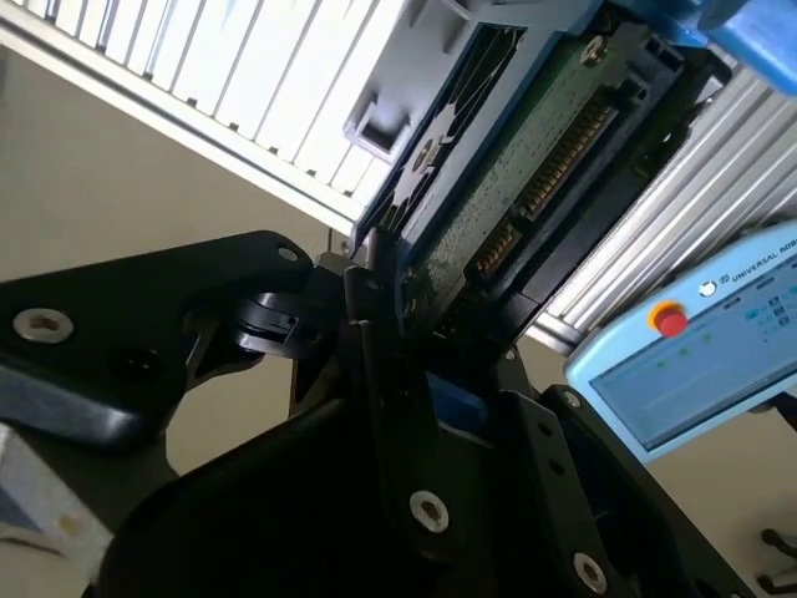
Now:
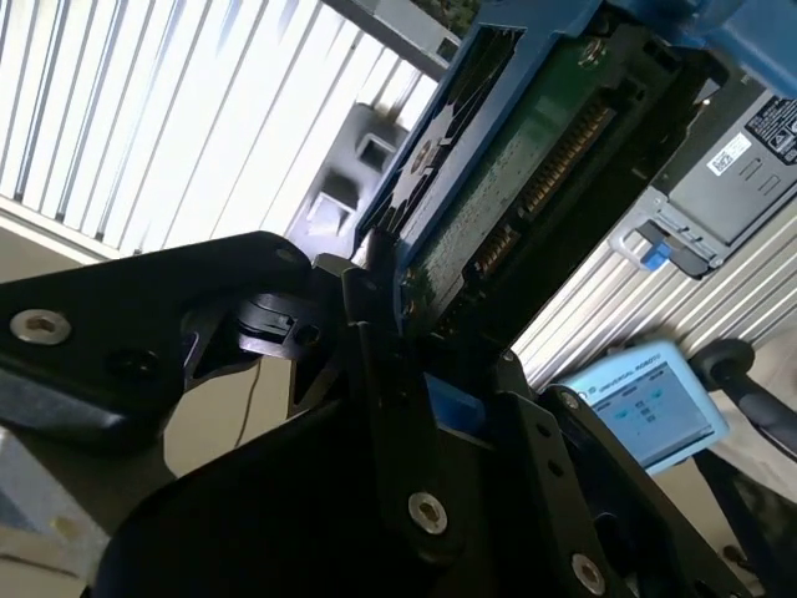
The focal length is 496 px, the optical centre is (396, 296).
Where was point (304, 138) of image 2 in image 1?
out of view
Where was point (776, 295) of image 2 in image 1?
out of view
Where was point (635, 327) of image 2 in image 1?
[776, 203]
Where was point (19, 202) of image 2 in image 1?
[49, 26]
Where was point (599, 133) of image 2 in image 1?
moved
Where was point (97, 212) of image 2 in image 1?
[145, 42]
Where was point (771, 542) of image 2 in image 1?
out of view
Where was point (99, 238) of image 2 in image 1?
[144, 80]
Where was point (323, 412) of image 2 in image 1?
on the gripper
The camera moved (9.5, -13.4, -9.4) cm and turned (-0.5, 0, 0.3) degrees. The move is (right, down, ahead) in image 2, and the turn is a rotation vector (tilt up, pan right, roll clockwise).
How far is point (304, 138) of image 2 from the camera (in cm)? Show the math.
Same point in image 1: out of view, so can't triangulate
Estimated depth ≈ 47.1 cm
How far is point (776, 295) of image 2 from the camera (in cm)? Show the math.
Same point in image 1: out of view, so can't triangulate
Estimated depth ≈ 57.4 cm
